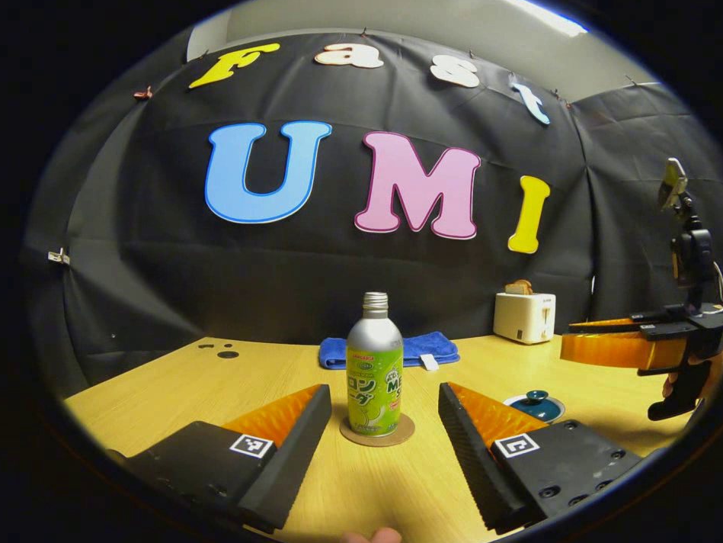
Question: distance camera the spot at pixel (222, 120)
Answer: roughly 0.506 m

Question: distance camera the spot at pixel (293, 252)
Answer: roughly 0.605 m

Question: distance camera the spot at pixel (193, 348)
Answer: roughly 0.504 m

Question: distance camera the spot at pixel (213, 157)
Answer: roughly 0.521 m

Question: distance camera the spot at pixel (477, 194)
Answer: roughly 0.708 m

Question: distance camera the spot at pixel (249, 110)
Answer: roughly 0.518 m

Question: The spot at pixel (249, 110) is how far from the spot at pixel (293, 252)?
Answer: roughly 0.516 m

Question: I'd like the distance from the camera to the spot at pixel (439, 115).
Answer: roughly 0.638 m

